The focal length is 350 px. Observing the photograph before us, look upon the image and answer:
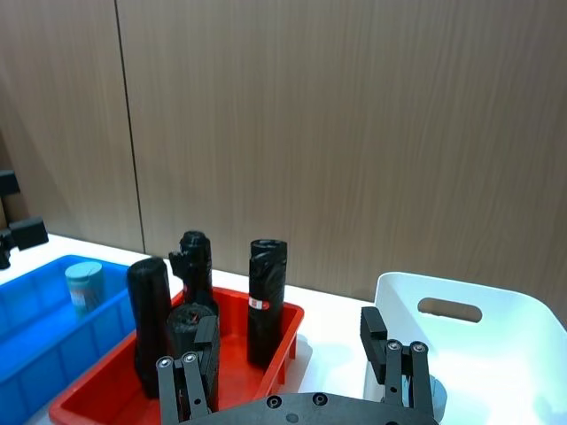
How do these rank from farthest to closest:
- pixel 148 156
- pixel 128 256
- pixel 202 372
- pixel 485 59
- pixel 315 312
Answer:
pixel 128 256 → pixel 148 156 → pixel 315 312 → pixel 485 59 → pixel 202 372

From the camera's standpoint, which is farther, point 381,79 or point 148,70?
point 148,70

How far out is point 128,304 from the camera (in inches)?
19.54

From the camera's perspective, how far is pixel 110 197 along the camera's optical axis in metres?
0.729

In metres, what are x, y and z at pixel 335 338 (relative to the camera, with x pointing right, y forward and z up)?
(0.079, 0.516, -0.187)

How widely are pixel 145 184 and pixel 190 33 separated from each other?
0.964ft

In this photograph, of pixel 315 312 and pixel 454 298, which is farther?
pixel 315 312

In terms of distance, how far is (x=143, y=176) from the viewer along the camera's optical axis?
686 millimetres

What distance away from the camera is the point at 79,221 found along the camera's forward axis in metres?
0.780

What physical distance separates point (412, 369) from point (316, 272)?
19.73 inches

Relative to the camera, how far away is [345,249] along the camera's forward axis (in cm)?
59.6

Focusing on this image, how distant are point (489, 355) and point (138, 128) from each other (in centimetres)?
67.4

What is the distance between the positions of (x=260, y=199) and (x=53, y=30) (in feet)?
1.627

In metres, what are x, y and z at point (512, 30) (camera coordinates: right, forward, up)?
(0.285, 0.427, 0.226)

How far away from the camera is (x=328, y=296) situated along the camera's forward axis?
0.624 meters

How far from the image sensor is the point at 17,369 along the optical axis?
34.5 centimetres

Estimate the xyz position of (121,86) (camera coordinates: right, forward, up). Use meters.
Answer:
(-0.293, 0.635, 0.232)

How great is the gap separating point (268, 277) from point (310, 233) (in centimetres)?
20.6

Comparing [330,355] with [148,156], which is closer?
[330,355]

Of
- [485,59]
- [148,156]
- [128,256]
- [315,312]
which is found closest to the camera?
[485,59]

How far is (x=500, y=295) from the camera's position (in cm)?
43.7

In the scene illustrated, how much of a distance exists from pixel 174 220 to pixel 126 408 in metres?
0.374

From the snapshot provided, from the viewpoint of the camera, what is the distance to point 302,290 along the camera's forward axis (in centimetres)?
64.2
